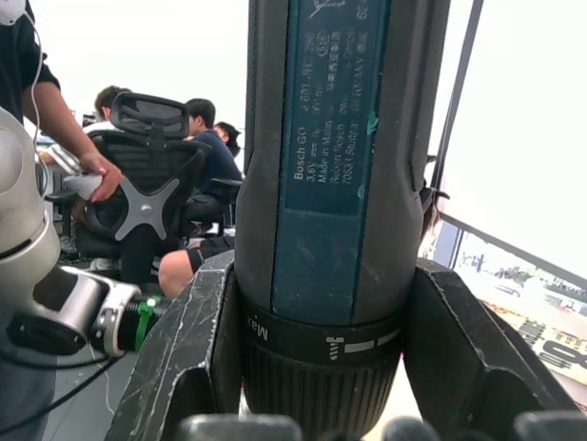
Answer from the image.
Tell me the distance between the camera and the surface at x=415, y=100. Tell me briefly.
6.3 centimeters or so.
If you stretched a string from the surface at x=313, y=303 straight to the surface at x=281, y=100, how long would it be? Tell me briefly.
Approximately 3.7 centimeters.
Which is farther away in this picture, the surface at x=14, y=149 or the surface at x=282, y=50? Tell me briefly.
The surface at x=14, y=149 sits farther back.
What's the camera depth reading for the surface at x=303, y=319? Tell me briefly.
It's roughly 7.2 centimeters from the lens.
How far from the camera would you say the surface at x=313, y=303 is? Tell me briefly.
I'd say 7.1 centimeters.
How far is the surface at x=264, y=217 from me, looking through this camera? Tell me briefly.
The camera is 6.9 centimeters from the surface at x=264, y=217.
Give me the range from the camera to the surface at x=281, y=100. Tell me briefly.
Roughly 6.3 centimeters.
